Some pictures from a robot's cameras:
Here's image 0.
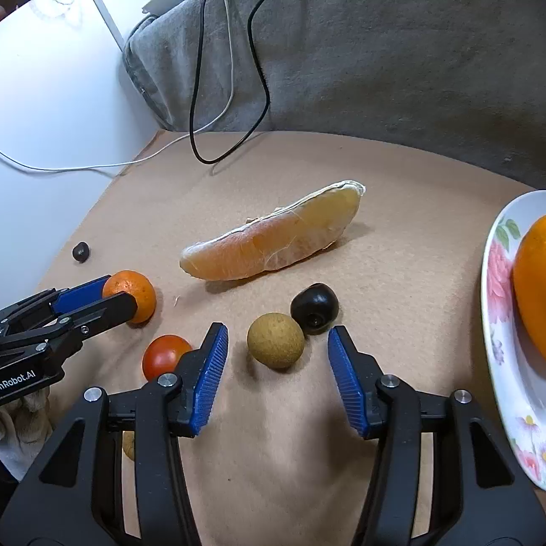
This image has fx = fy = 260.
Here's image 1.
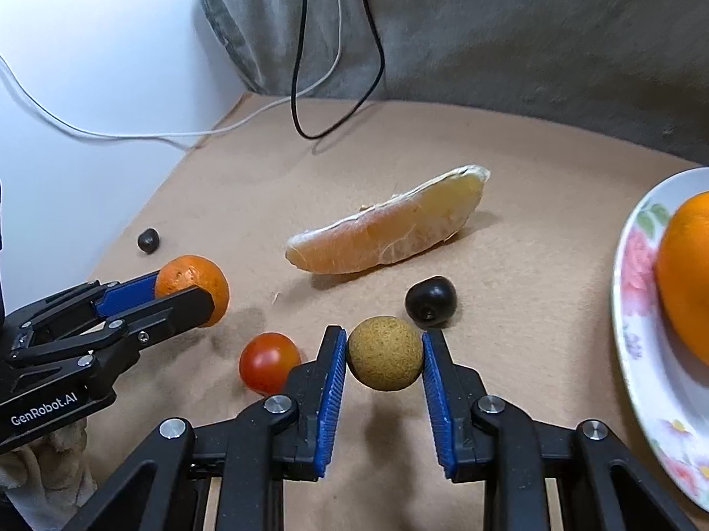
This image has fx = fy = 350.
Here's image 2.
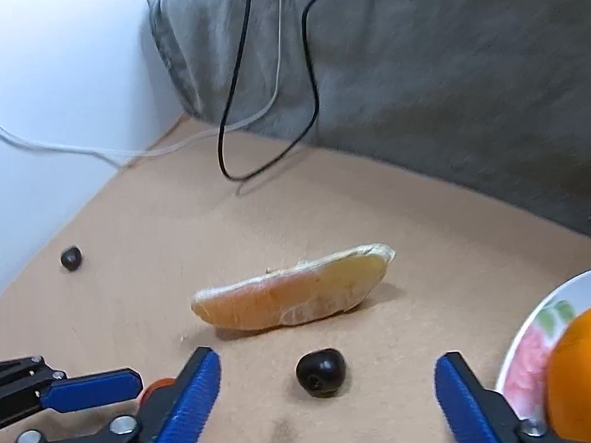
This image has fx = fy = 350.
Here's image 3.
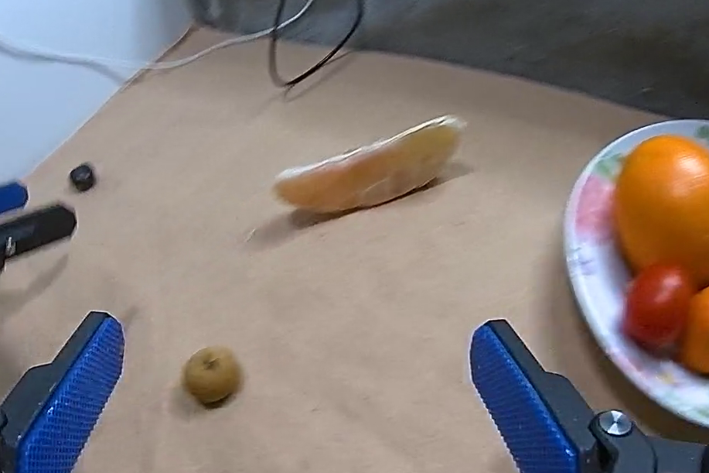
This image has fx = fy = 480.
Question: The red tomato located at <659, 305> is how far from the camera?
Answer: 136 millimeters

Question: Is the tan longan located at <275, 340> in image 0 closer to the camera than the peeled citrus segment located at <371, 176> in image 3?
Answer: yes

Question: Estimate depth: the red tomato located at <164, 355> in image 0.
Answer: 120 millimeters

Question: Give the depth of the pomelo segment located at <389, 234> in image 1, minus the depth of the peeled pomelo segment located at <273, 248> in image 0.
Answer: 33 millimeters

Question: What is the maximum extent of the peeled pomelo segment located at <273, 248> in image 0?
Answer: 103 millimeters

